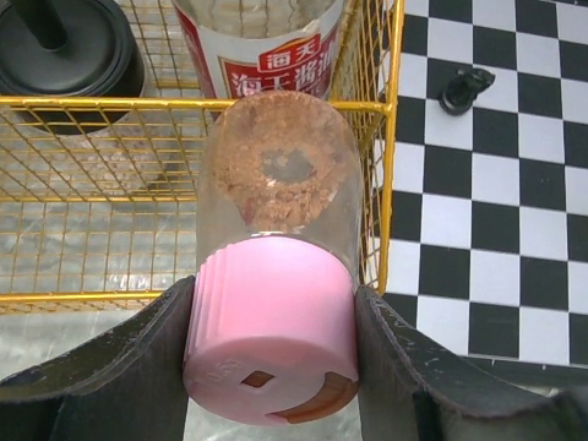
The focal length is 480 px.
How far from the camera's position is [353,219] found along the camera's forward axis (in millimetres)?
153

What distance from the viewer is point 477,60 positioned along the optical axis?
365 millimetres

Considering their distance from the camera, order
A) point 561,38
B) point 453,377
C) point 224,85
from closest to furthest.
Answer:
point 453,377
point 224,85
point 561,38

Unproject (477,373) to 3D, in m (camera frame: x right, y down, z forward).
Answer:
(0.032, 0.026, 0.082)

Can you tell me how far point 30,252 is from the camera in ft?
1.04

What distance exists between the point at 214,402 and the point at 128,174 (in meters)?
0.24

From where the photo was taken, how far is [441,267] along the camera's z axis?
0.32 metres

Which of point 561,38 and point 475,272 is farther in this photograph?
point 561,38

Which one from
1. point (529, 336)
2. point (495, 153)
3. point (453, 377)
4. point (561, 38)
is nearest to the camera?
point (453, 377)

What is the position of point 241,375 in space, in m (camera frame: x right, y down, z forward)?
(-0.013, 0.039, 0.120)

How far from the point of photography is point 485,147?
34.6 cm

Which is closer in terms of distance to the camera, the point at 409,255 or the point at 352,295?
the point at 352,295

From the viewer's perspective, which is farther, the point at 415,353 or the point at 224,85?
the point at 224,85

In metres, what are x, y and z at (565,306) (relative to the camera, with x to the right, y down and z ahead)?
(0.185, 0.059, 0.322)

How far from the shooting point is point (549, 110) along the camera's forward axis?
359 mm

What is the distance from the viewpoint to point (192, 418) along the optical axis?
302mm

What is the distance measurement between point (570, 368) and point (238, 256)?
285 millimetres

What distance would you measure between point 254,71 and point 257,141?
69mm

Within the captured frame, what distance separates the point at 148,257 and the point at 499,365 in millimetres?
243

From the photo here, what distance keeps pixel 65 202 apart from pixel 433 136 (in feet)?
0.85

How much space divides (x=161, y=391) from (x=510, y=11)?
39.6 centimetres

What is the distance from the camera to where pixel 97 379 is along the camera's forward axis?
77mm

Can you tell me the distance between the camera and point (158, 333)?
0.10 meters
